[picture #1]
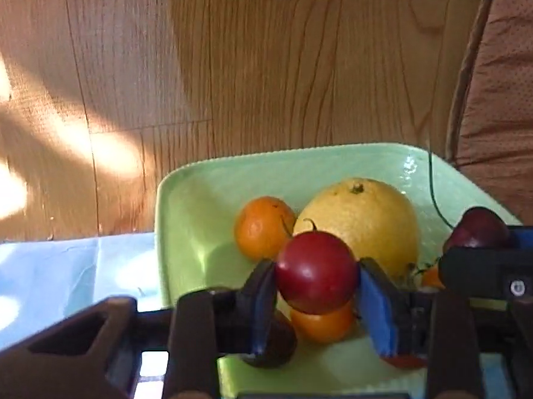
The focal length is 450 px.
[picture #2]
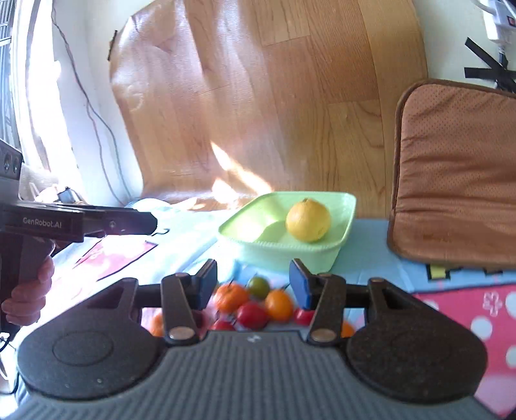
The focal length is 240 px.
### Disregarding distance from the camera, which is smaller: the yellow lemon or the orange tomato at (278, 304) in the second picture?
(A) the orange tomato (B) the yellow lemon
(A) the orange tomato

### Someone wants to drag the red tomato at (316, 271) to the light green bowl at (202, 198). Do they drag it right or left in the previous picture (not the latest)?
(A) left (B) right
(A) left

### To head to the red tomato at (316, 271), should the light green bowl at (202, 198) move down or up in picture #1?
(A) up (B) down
(B) down

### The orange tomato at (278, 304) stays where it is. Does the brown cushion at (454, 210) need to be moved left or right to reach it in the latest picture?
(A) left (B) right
(A) left

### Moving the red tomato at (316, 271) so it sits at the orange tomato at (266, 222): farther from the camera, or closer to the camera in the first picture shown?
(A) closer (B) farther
(B) farther

